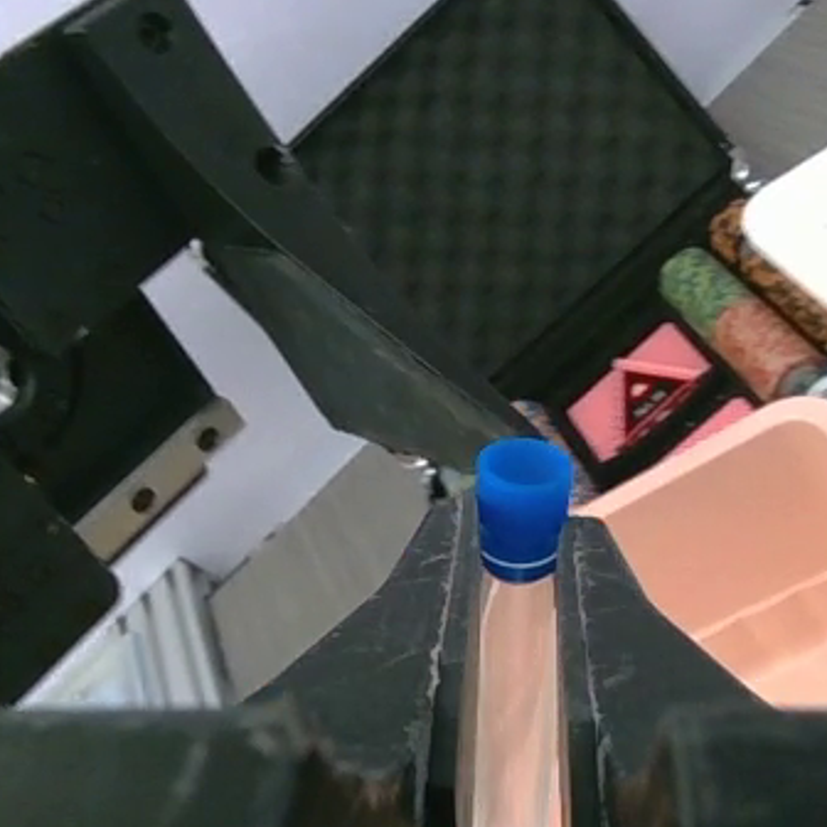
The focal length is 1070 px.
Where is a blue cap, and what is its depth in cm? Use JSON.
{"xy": [527, 468], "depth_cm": 13.3}
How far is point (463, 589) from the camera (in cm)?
10.9
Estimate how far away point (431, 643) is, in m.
0.094
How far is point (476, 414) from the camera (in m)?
0.199
